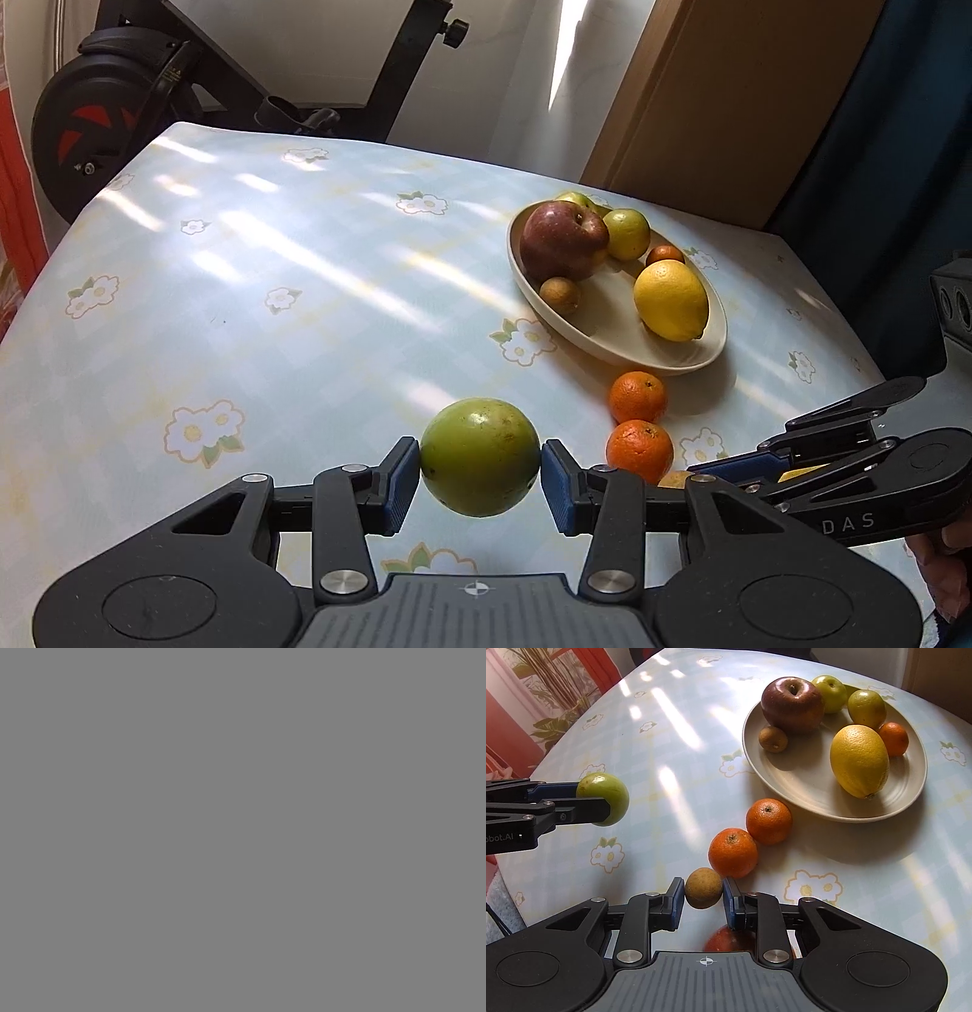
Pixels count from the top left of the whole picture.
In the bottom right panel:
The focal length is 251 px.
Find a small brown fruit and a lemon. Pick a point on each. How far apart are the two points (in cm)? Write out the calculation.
Small brown fruit: at (703, 887), depth ≈ 13.1 cm
Lemon: at (860, 760), depth ≈ 16.2 cm
Difference across the image ≈ 14.7 cm
Depth difference = 16.2 - 13.1 = 3.1 cm
Distance = √(difference across the image² + depth difference²) = √(14.7² + 3.1²) = 15.0 cm
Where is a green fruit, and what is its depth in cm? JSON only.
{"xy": [616, 793], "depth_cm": 19.4}
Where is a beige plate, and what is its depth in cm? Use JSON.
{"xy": [798, 788], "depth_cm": 22.0}
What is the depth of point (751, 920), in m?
0.10
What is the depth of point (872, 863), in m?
0.17
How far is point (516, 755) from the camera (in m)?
0.59
